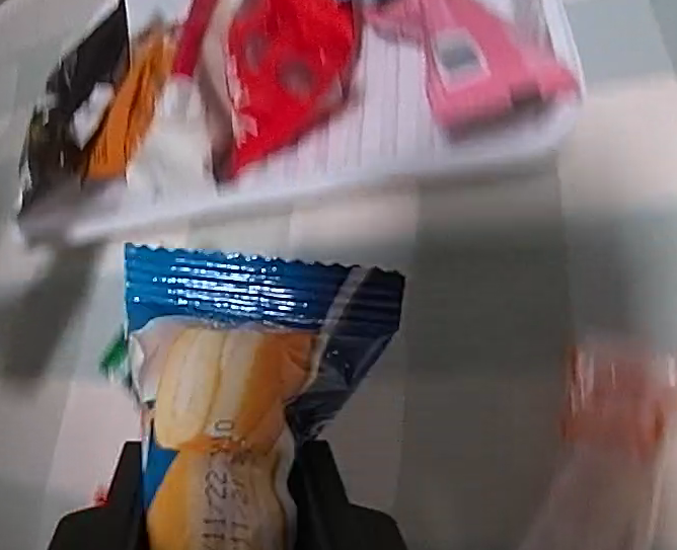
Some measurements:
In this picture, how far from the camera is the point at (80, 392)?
10.1 inches, roughly.
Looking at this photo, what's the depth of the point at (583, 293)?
Approximately 7.3 inches.
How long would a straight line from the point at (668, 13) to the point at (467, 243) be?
About 5.2 inches, straight-line.
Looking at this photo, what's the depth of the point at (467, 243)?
8.2 inches.
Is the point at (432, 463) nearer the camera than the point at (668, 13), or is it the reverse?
The point at (432, 463) is closer.
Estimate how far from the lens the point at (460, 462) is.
7.0 inches, roughly.
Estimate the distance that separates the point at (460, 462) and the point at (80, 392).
Straight line: 6.8 inches.
